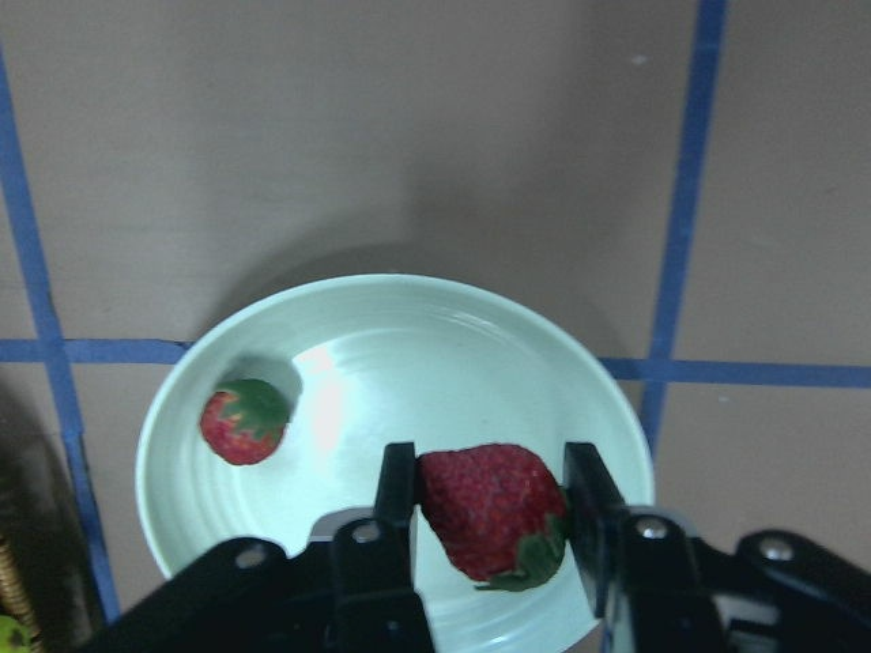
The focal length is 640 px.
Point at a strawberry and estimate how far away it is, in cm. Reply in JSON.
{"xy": [494, 509], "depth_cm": 13.8}
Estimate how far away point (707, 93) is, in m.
0.216
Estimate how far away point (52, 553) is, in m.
0.283
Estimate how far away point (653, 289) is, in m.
0.241
